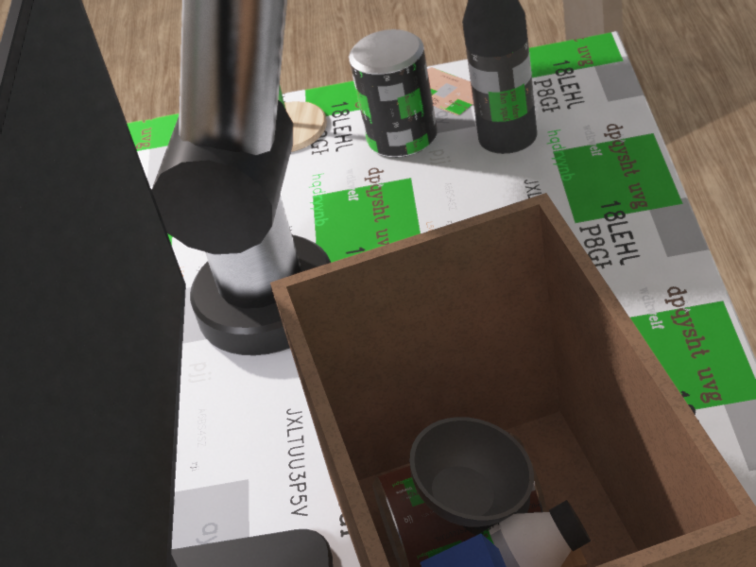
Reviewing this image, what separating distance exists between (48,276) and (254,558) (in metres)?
0.37

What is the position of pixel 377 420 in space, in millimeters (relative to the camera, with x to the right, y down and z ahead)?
(0, 103, 964)

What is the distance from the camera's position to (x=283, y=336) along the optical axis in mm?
1109

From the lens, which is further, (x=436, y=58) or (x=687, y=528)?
(x=436, y=58)

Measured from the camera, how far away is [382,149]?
1.29 meters

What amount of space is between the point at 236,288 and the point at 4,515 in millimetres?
574

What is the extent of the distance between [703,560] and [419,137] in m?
0.69

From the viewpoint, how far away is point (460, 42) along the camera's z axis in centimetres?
269.7

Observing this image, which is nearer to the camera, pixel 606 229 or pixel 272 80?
pixel 272 80

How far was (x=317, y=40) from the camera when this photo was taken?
2.80 meters

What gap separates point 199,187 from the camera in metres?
1.01

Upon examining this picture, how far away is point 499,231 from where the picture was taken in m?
0.88

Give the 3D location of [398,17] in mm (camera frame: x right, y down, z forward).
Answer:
(45, -586, 2809)

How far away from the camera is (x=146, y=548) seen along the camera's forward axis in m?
0.75

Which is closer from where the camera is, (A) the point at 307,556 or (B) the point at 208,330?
(A) the point at 307,556

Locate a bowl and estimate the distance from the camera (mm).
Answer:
(471, 472), 867 mm

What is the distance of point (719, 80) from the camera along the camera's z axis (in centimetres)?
245.2

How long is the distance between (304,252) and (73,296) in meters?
0.48
